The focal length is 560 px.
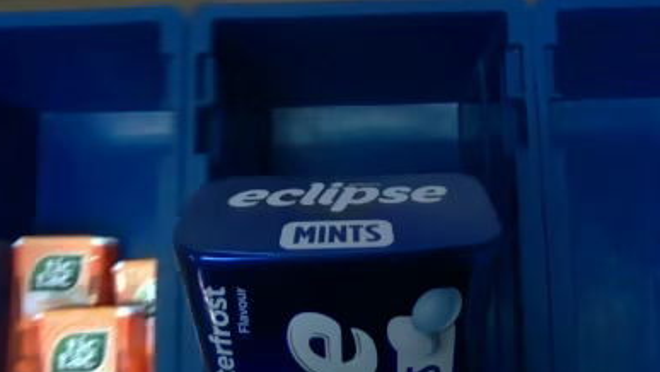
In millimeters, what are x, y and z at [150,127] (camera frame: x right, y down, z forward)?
(-77, -25, 247)

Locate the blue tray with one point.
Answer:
[531, 93]

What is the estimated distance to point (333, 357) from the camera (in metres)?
0.063

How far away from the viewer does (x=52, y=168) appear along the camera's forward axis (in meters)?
0.245

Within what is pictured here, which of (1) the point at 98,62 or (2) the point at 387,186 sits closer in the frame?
(2) the point at 387,186

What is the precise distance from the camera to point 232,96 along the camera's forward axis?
7.59 inches

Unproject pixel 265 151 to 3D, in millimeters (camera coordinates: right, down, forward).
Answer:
(-26, -14, 230)

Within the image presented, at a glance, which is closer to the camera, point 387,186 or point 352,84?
point 387,186

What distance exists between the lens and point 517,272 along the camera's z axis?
15.2 centimetres

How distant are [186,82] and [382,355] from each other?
12.7 cm

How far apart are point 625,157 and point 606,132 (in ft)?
0.044

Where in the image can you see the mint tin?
[336,314]

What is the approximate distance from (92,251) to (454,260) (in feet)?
0.651

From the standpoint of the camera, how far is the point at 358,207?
67 mm

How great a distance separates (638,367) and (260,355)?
0.680ft

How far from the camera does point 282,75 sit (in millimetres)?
211

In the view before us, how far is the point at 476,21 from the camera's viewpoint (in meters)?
0.170

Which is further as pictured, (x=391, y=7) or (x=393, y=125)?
(x=393, y=125)

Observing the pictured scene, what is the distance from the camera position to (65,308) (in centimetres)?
21.2
